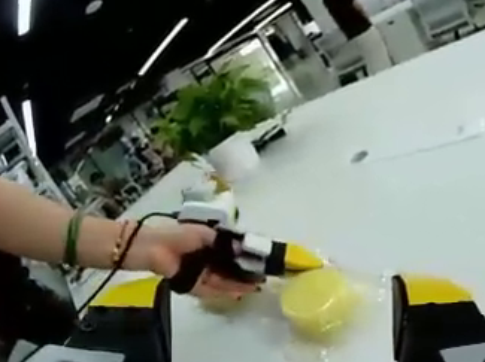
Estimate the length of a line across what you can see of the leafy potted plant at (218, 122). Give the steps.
Real size ≈ 29.0 cm
Edges: (202, 156), (245, 70)
Size in the image = √((245 - 202)² + (156 - 70)²) = 96 px
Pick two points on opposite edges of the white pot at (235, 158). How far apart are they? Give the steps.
Real size ≈ 13.3 cm
Edges: (217, 170), (253, 146)
Size in the image = √((253 - 217)² + (170 - 146)²) = 43 px
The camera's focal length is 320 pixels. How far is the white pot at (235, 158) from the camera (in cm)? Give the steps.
Depth = focal length × real size / size in the image = 320 × 13.3 / 43 = 99.0 cm
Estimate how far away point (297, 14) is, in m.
5.98
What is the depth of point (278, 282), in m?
0.41
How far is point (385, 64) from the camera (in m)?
3.09
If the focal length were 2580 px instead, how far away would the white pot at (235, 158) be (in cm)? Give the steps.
Depth = focal length × real size / size in the image = 2580 × 13.3 / 43 = 798.0 cm
